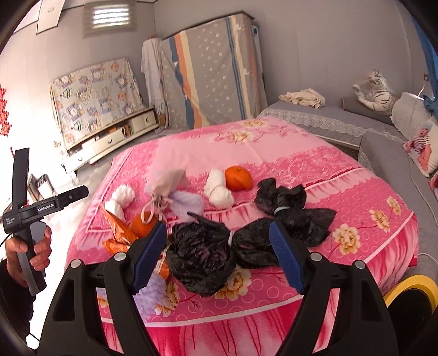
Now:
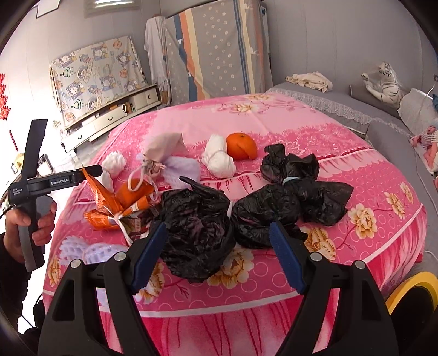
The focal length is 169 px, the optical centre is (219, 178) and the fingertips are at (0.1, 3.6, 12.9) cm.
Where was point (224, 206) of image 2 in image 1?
[225, 236]
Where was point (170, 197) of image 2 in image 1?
[181, 230]
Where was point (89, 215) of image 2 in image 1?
[108, 244]
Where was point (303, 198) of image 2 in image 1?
[290, 226]
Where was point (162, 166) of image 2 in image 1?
[169, 200]
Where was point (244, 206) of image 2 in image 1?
[241, 235]
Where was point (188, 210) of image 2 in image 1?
[197, 241]
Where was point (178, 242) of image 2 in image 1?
[191, 266]
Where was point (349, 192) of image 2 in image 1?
[332, 216]
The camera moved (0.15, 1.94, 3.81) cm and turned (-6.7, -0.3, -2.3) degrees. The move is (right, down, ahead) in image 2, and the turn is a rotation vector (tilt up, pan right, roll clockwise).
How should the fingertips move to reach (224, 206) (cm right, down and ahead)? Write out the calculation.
Same point in image 1: (225, 236)
Lens distortion: small
With the camera's turn undone = (225, 236) rotated by (6.7, 0.3, 2.3) degrees = (224, 215)
Shift in y = 215 - 206 = 9 px, too small to triangulate
Depth by eye ~ 16.0 cm
Right of the camera = (x - centre x) * depth / focal length = (224 - 219) * 16.0 / 169 = 0.5 cm
Down from the camera = (y - centre y) * depth / focal length = (206 - 178) * 16.0 / 169 = 2.7 cm
From the fingertips = (right, down, depth) - fingertips = (0.5, 2.7, 16.0) - (0.1, 3.6, 12.9) = (0.4, -0.9, 3.1) cm
Would closing now pinch that exact spot? no
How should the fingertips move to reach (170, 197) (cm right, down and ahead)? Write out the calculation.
Same point in image 1: (181, 230)
Lens distortion: too large to triangulate
Depth by eye ~ 15.7 cm
Right of the camera ~ -4.7 cm
Down from the camera ~ 1.8 cm
From the fingertips = (right, down, depth) - fingertips = (-4.7, 1.8, 15.7) - (0.1, 3.6, 12.9) = (-4.8, -1.8, 2.8) cm
Would closing now pinch that exact spot? no
